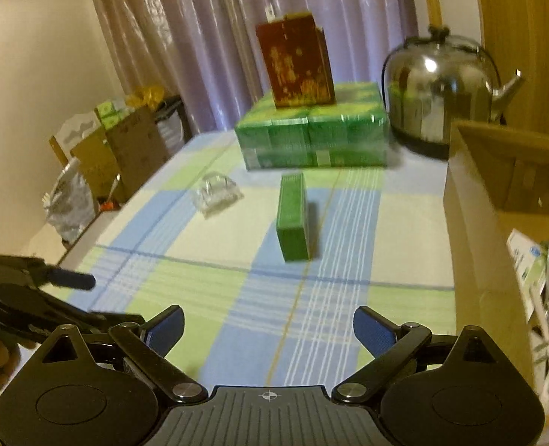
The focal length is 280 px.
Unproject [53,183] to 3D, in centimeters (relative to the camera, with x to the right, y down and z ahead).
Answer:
(-134.0, -26.8, 131.4)

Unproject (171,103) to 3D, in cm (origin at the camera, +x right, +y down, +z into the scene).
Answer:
(-58.2, -68.9, 143.1)

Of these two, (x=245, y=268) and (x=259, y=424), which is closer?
(x=259, y=424)

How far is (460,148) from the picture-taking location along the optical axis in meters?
0.244

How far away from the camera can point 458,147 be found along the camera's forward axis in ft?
0.843

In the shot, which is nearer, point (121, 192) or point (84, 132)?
point (121, 192)

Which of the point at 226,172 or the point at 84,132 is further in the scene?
the point at 84,132

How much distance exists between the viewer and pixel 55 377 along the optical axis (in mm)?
45

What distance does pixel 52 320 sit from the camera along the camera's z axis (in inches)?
4.97

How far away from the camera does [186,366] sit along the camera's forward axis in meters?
0.252

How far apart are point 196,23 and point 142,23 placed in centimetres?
42.0

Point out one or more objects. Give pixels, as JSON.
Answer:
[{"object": "white packet", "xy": [525, 259]}]

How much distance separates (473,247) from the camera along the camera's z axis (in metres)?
0.198

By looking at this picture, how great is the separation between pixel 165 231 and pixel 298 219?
0.250 meters

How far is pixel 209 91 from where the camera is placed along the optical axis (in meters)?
1.462

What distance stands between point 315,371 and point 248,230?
0.226 m

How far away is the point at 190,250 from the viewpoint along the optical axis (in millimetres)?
397

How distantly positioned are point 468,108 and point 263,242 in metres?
0.428
